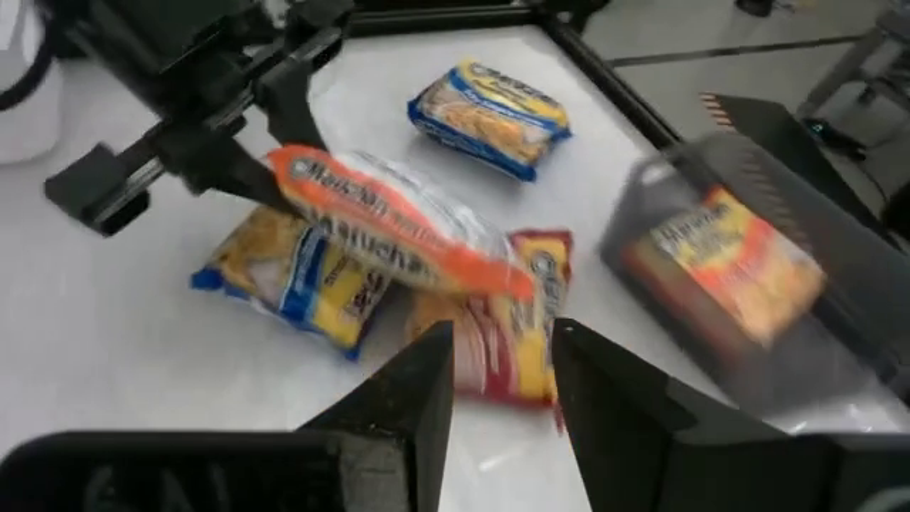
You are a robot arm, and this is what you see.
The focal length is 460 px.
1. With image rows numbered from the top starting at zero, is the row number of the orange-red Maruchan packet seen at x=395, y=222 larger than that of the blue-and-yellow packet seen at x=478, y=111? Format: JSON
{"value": "yes"}
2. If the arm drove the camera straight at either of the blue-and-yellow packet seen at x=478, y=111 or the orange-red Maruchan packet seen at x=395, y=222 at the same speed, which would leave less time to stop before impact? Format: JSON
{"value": "the orange-red Maruchan packet"}
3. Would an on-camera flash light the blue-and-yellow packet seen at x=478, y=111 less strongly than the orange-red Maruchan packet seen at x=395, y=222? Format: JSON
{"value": "yes"}
